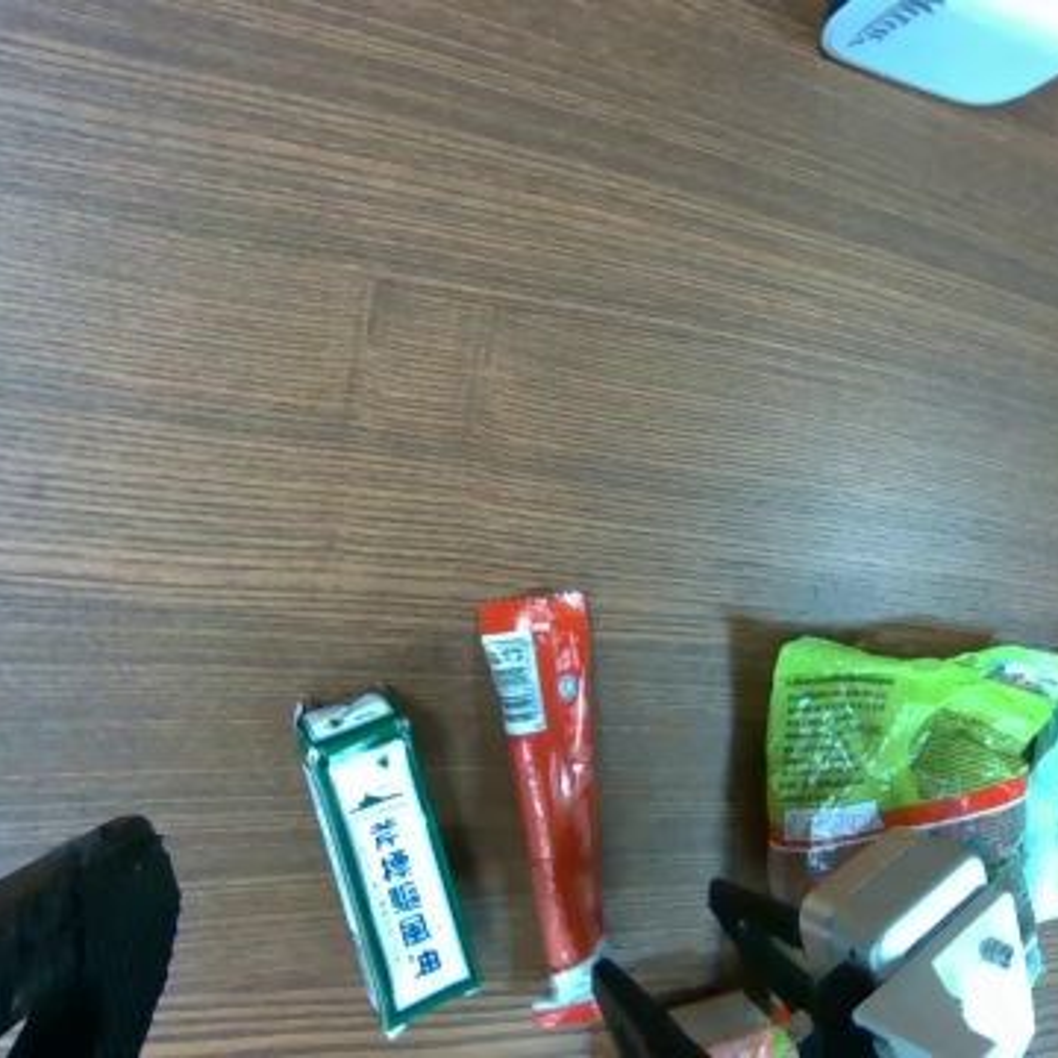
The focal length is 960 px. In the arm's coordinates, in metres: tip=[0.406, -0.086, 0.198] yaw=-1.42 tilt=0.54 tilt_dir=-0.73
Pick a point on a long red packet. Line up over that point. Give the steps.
Long red packet: at (536, 627)
Spot straight below the gripper: (351, 557)
Offset right in the picture ≈ 0.055 m
Offset up in the picture ≈ -0.024 m
Picture right, in the arm's axes = (cos(yaw), sin(yaw)) = (cos(-1.42), sin(-1.42)) = (0.150, -0.989)
Picture up, in the arm's axes = (-sin(yaw), cos(yaw)) = (0.989, 0.150)
Move = offset right × picture right + offset up × picture up = 0.055 × (0.150, -0.989) + (-0.024) × (0.989, 0.150) = (-0.015, -0.058) m
Goal = tip + move = (0.406, -0.086) + (-0.015, -0.058) = (0.391, -0.144) m
Length of the move = √((-0.015)² + (-0.058)²) = 0.060 m
Lined up before the move (within 0.02 m)? 0.060 ≥ 0.02, so no
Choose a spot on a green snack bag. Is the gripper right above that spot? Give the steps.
Green snack bag: at (900, 736)
Spot straight below the gripper: (351, 557)
Offset right in the picture ≈ 0.202 m
Offset up in the picture ≈ -0.079 m
Picture right, in the arm's axes = (cos(yaw), sin(yaw)) = (cos(-1.42), sin(-1.42)) = (0.150, -0.989)
Picture up, in the arm's axes = (-sin(yaw), cos(yaw)) = (0.989, 0.150)
Move = offset right × picture right + offset up × picture up = 0.202 × (0.150, -0.989) + (-0.079) × (0.989, 0.150) = (-0.048, -0.212) m
Goal = tip + move = (0.406, -0.086) + (-0.048, -0.212) = (0.358, -0.298) m
Length of the move = √((-0.048)² + (-0.212)²) = 0.217 m
Lined up (within 0.02 m)? 0.217 ≥ 0.02, so no
